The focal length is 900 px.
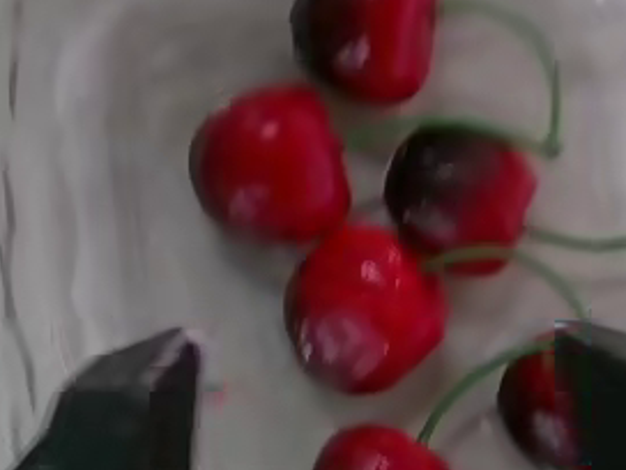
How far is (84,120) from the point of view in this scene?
19.2 cm

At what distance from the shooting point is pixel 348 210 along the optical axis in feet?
0.623

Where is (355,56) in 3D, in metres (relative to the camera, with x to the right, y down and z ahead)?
(0.008, -0.035, 0.180)

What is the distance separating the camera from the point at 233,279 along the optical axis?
0.625 ft

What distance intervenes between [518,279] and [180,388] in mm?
115

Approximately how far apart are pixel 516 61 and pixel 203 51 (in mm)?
67

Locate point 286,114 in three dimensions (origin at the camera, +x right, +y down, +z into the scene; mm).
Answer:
(-5, -23, 178)

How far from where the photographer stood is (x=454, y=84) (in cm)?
19.6

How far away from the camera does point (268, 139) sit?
176mm

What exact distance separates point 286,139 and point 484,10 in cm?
5.5

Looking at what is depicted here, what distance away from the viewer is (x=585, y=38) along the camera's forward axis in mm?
197

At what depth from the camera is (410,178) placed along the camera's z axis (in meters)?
0.180

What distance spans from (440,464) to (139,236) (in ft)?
0.254

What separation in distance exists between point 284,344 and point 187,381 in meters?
0.091

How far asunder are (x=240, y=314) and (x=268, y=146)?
0.122 ft

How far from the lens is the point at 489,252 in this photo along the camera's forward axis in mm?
179

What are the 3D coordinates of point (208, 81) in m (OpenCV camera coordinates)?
(-0.022, -0.032, 0.194)

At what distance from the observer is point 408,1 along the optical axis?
179 millimetres
